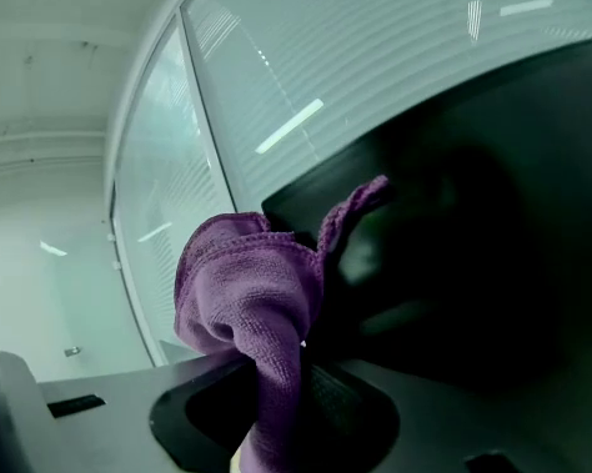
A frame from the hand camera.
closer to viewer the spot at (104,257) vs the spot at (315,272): the spot at (315,272)
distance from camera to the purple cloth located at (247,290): 3.3 inches
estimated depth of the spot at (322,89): 9.0 inches
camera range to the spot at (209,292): 3.3 inches
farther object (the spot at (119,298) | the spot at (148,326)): the spot at (119,298)
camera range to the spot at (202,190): 15.3 inches
